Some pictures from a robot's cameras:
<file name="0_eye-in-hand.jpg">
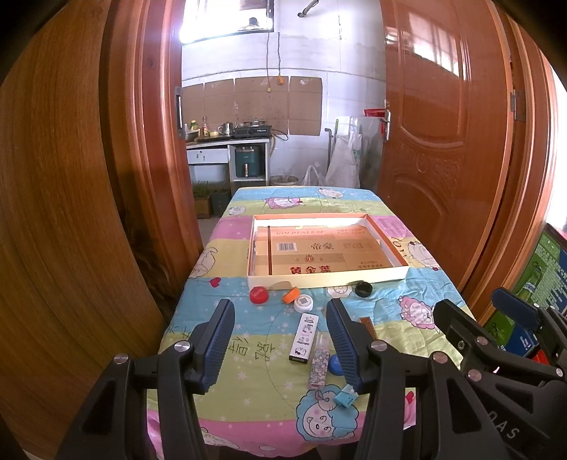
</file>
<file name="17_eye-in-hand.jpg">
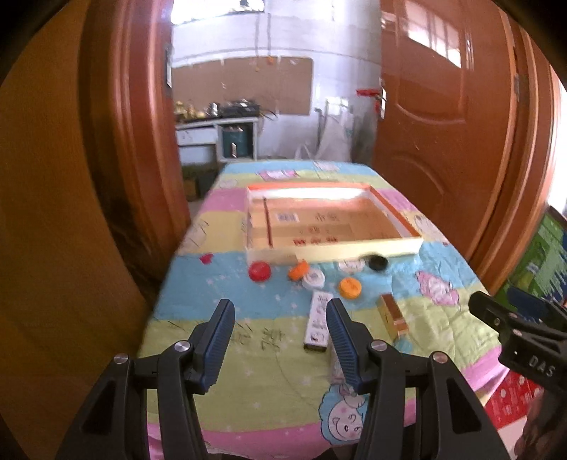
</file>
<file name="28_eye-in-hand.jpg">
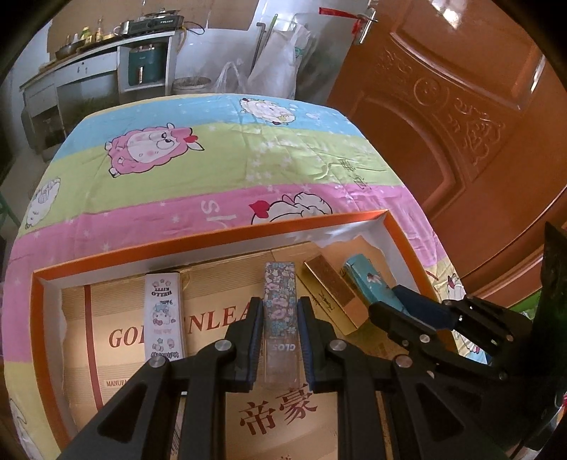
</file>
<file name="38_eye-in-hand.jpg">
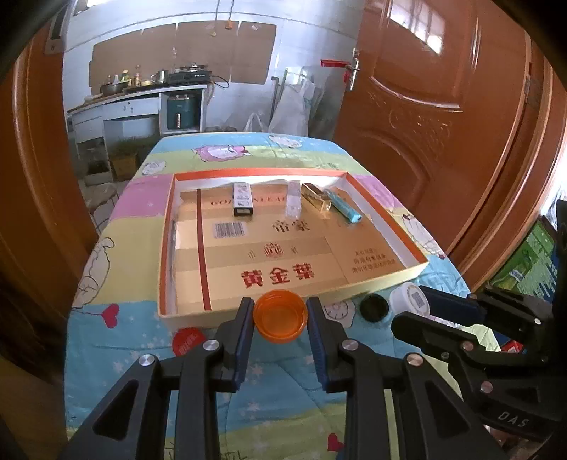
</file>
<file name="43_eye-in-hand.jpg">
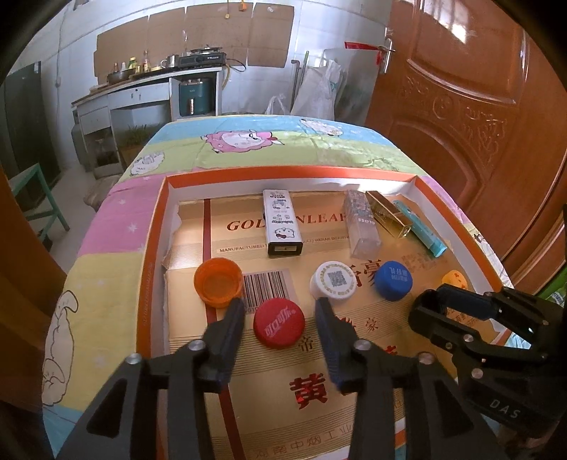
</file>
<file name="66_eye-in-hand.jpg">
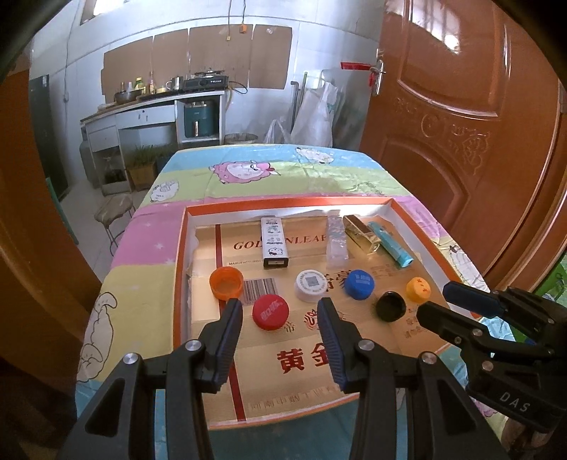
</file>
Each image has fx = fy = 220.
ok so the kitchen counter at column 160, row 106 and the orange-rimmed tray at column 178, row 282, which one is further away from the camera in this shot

kitchen counter

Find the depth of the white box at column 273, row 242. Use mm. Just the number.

229

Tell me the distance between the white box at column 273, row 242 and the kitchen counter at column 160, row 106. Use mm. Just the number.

1517

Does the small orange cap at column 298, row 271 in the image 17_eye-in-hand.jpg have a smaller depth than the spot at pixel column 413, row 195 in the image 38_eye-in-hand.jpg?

yes

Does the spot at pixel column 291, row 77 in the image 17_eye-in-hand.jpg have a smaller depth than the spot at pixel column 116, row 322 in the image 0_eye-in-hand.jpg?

no

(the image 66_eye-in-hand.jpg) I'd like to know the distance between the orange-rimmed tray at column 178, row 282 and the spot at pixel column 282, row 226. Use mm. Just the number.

147

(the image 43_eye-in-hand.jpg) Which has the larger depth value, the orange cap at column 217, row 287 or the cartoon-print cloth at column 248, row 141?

cartoon-print cloth

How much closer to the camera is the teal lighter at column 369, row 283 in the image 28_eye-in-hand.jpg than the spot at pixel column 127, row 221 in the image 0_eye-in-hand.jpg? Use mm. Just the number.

127

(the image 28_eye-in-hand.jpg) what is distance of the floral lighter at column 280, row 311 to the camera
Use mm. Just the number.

119

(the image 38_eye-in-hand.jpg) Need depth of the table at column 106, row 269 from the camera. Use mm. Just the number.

179

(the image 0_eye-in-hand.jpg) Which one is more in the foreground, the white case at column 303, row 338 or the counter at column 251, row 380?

counter

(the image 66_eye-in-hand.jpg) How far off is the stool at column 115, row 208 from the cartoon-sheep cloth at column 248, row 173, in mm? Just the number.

954

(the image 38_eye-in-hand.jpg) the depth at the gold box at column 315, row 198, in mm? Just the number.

316

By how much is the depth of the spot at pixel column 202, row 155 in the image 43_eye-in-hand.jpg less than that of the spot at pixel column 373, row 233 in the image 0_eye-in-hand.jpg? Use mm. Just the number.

231

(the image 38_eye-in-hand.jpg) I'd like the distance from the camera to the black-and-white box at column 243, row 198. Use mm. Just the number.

281

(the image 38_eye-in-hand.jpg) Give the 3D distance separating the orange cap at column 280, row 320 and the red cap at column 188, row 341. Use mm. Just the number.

86

